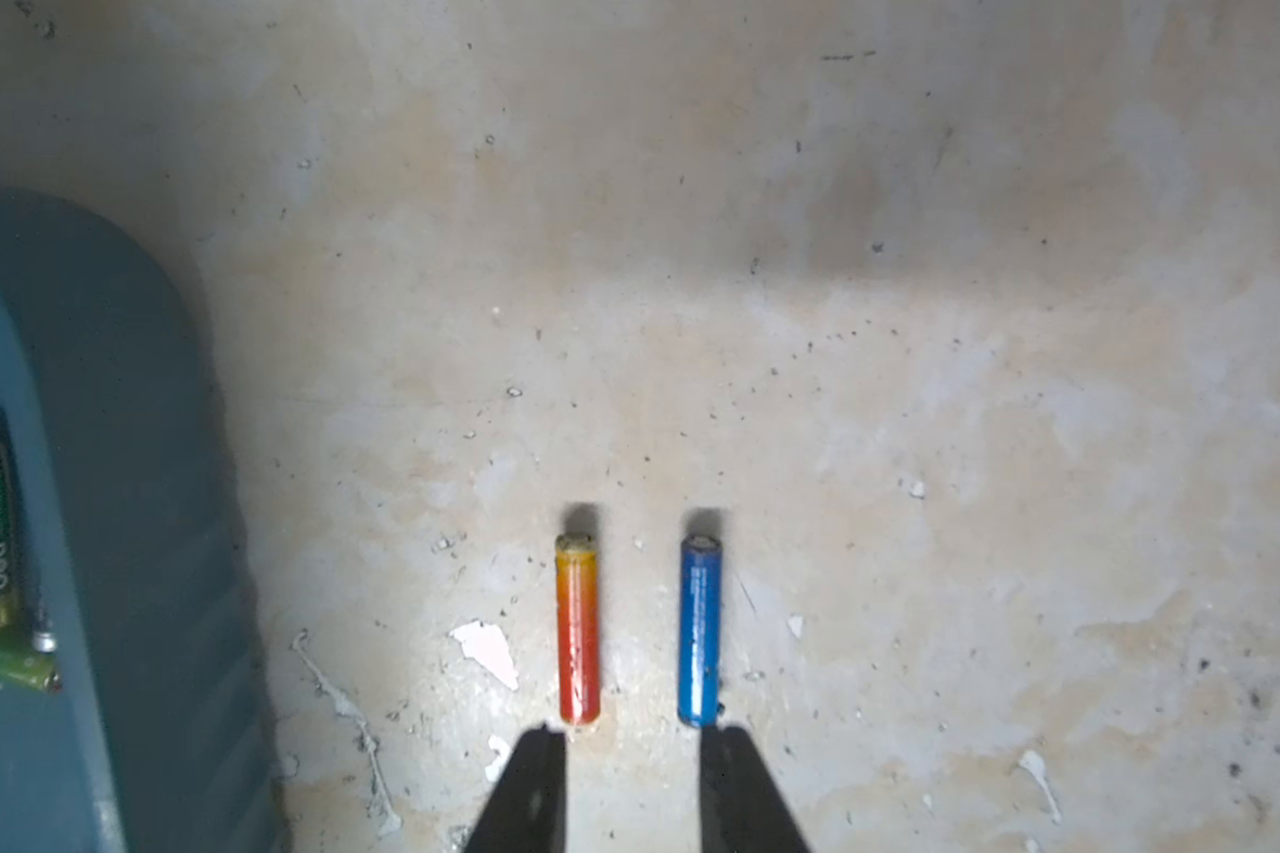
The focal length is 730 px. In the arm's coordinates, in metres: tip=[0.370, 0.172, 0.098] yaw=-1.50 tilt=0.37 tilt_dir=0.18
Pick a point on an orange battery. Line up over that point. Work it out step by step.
Orange battery: pixel (574, 547)
Spot straight below the gripper: (615, 542)
Error right in the image ≈ -0.009 m
Error up in the image ≈ 0.002 m
Image right, in the arm's axes = (cos(yaw), sin(yaw)) = (cos(-1.50), sin(-1.50)) = (0.071, -0.997)
Image up, in the arm's axes = (-sin(yaw), cos(yaw)) = (0.997, 0.071)
Move = error right * image right + error up * image up = -0.009 * (0.071, -0.997) + 0.002 * (0.997, 0.071) = (0.001, 0.009) m
New position = tip + move = (0.370, 0.172) + (0.001, 0.009) = (0.371, 0.181) m
Distance to move = sqrt(0.001^2 + 0.009^2) = 0.009 m
Lined up before moving (within 0.02 m)? 0.009 < 0.02, so yes
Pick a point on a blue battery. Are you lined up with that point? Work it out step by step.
Blue battery: pixel (698, 551)
Spot straight below the gripper: (615, 542)
Error right in the image ≈ 0.020 m
Error up in the image ≈ 0.001 m
Image right, in the arm's axes = (cos(yaw), sin(yaw)) = (cos(-1.50), sin(-1.50)) = (0.071, -0.997)
Image up, in the arm's axes = (-sin(yaw), cos(yaw)) = (0.997, 0.071)
Move = error right * image right + error up * image up = 0.020 * (0.071, -0.997) + 0.001 * (0.997, 0.071) = (0.002, -0.020) m
New position = tip + move = (0.370, 0.172) + (0.002, -0.020) = (0.372, 0.152) m
Distance to move = sqrt(0.002^2 + (-0.020)^2) = 0.02010 m
Lined up (within 0.02 m)? 0.02010 >= 0.02, so no
